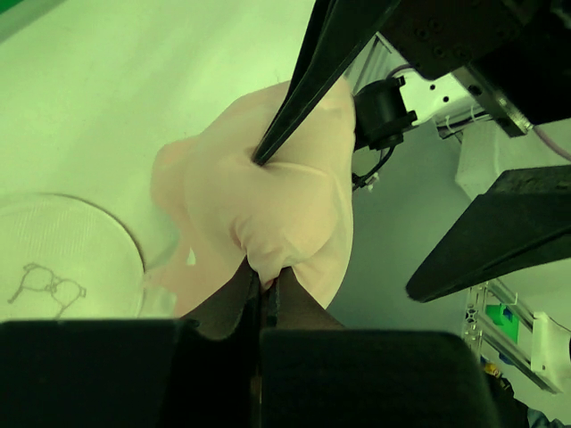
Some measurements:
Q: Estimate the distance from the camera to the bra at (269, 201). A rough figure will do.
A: about 12 centimetres
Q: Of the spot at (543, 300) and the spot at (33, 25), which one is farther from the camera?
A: the spot at (543, 300)
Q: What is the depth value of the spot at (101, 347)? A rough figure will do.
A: about 3 centimetres
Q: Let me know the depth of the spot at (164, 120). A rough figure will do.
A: about 41 centimetres
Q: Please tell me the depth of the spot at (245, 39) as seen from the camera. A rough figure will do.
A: about 51 centimetres
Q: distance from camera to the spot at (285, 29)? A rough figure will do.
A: about 56 centimetres
